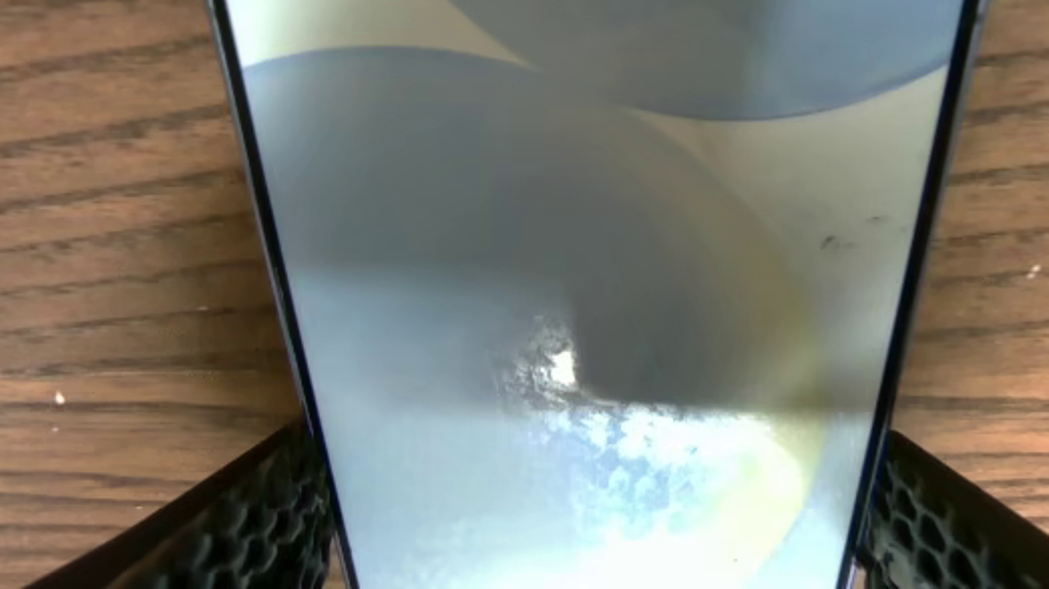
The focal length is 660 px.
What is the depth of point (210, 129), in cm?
7.7
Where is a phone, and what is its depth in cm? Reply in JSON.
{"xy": [597, 79], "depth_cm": 7.1}
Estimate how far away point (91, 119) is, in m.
0.077
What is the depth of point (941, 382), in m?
0.091
